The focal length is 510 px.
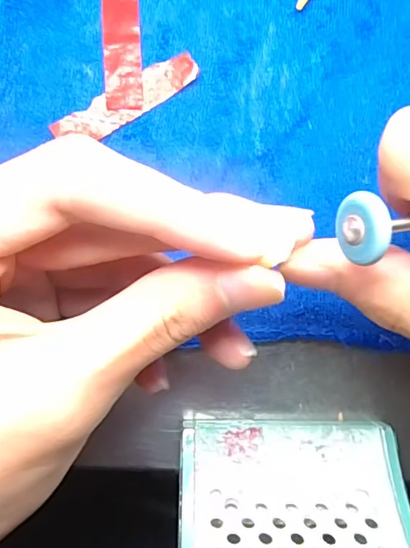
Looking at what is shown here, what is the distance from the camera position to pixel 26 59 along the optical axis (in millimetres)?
189

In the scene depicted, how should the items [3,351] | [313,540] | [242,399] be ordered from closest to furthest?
[3,351] → [313,540] → [242,399]

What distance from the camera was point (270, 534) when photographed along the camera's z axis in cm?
16.0

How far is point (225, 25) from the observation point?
0.636 feet

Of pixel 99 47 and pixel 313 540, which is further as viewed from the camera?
pixel 99 47

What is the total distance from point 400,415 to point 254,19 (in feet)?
0.526

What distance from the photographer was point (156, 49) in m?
0.191

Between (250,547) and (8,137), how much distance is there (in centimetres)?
16.3

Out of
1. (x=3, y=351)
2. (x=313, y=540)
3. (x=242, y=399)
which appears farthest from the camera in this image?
(x=242, y=399)

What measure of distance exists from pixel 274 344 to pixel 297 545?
65 millimetres

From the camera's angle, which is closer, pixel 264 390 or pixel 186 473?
pixel 186 473

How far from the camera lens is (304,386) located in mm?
187

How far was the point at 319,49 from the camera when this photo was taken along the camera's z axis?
194mm

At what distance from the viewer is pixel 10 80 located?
0.188 meters

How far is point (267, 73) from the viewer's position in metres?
0.193

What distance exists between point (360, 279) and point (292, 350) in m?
0.075

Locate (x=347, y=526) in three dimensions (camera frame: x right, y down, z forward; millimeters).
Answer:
(45, 80, 163)

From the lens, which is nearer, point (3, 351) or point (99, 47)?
point (3, 351)

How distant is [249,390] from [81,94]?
0.128 metres

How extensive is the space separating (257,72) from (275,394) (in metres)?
0.122

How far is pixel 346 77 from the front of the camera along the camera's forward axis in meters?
0.194

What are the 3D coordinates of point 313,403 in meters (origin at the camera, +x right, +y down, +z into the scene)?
(0.040, 0.048, 0.187)

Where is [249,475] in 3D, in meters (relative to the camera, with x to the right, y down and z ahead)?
(0.015, 0.068, 0.173)
